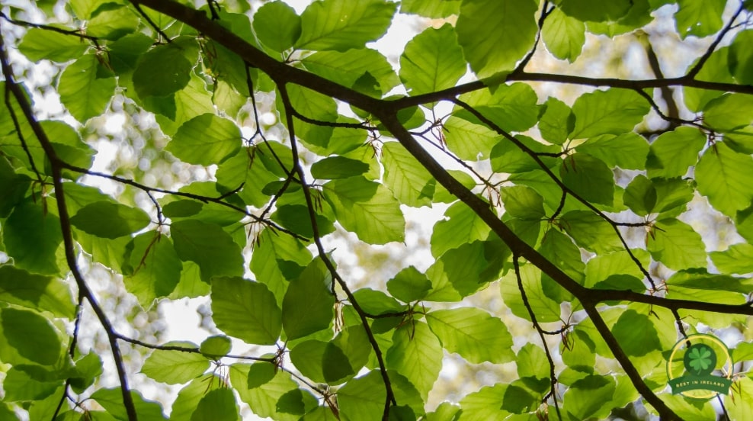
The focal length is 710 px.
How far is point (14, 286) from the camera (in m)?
0.430
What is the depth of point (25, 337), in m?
0.427
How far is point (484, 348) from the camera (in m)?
0.520
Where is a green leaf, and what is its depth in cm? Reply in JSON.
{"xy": [353, 70], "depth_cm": 53.9}
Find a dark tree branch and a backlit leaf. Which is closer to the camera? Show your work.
Dark tree branch: at (558, 183), depth ≈ 46.6 cm
Backlit leaf: at (472, 334), depth ≈ 52.2 cm
Compare the depths: 46.6 < 52.2
Closer: dark tree branch
